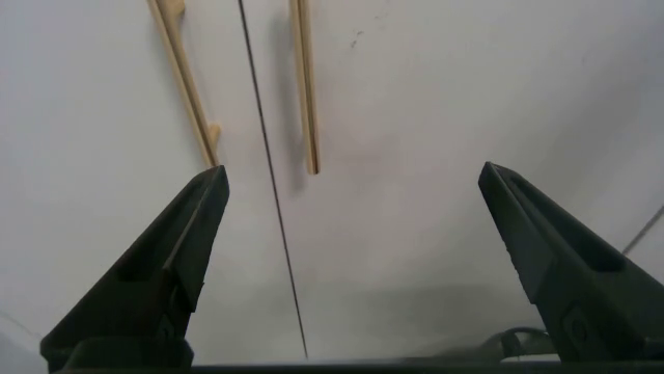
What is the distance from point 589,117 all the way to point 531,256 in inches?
9.19

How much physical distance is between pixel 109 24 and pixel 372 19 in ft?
0.51

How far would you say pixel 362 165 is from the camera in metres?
0.28

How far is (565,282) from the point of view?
8.5cm

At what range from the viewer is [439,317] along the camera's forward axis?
0.50 metres

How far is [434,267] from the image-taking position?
1.314 feet

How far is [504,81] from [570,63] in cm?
4.4

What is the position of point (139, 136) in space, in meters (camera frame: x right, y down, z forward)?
(-0.143, -0.040, 0.251)

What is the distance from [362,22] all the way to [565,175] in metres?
0.24

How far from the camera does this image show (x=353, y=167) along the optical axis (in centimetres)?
28.4

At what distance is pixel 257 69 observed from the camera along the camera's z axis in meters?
0.22

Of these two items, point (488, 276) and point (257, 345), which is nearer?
point (488, 276)

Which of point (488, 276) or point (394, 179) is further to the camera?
point (488, 276)

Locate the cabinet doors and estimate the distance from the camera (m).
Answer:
[436,124], 0.260 m

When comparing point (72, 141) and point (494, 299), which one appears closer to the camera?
point (72, 141)

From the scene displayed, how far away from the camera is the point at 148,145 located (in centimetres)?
25.7

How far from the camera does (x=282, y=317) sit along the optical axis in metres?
0.47

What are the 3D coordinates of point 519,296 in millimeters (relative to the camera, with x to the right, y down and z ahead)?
(262, 148, 468)
